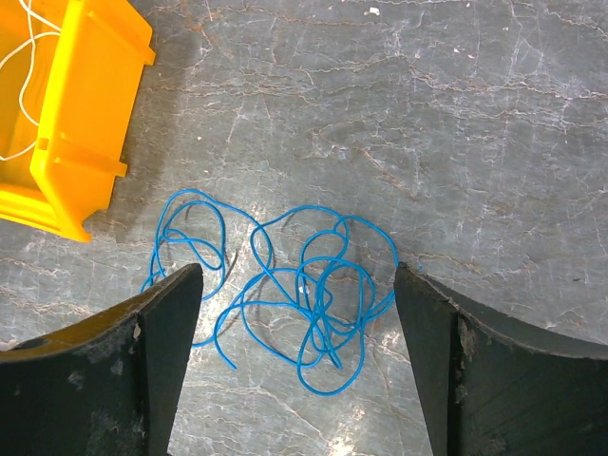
[INFO] the yellow bin located at [85, 114] camera distance: 24 cm
[INFO] point [415, 432] depth: 24 cm
[INFO] straight-line distance point [415, 432] to the yellow bin located at [85, 114]: 30 cm
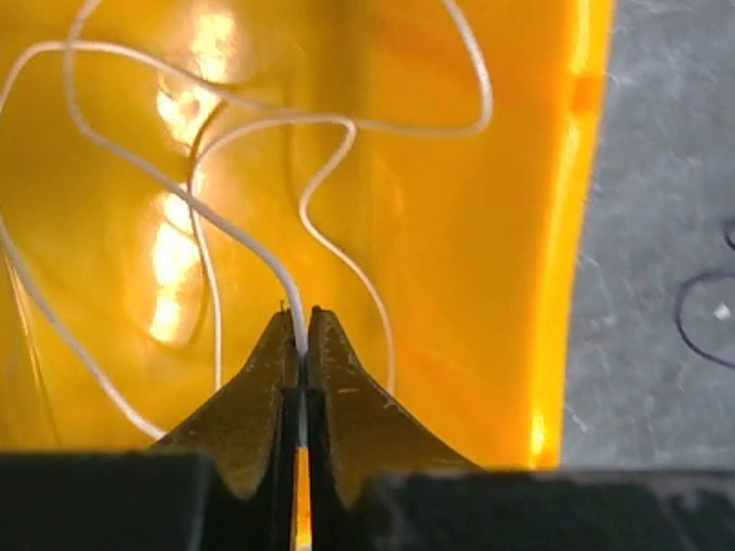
[INFO] point [126, 97] camera distance: 16 cm
[INFO] point [473, 243] depth: 16 cm
[INFO] straight-line distance point [75, 183] to point [42, 117]: 2 cm
